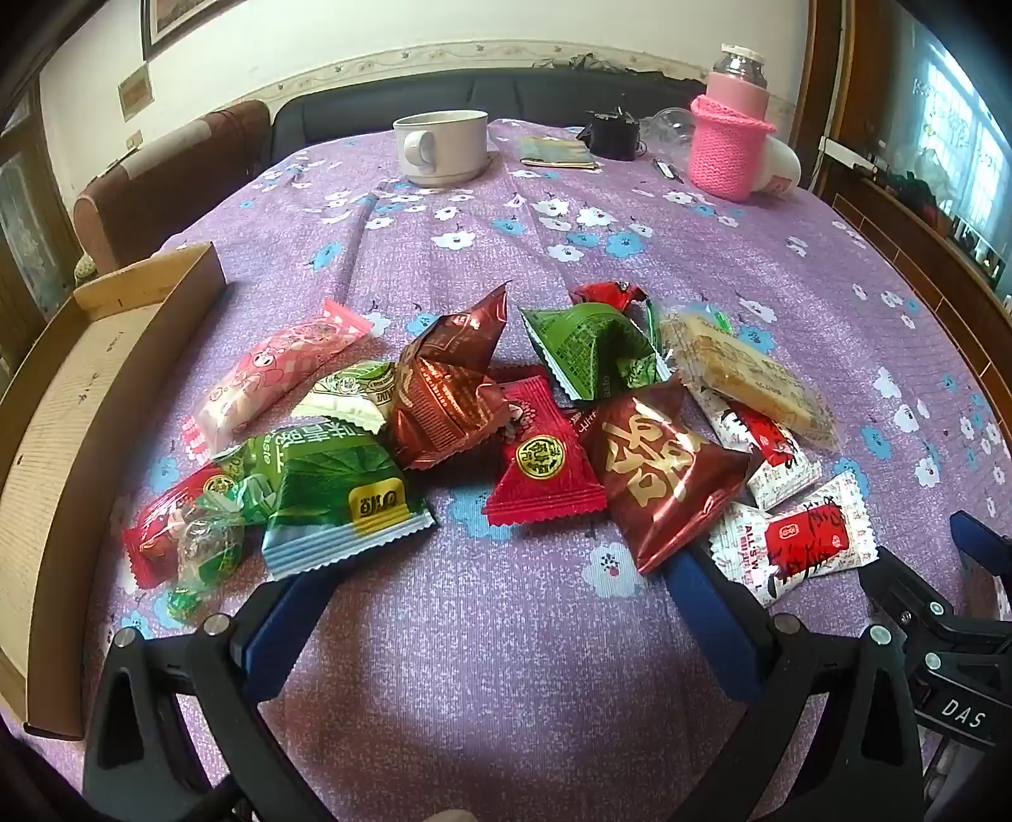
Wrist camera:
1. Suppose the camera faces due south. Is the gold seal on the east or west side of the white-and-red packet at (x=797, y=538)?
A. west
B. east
B.
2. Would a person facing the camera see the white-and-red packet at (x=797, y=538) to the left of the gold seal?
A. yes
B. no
A.
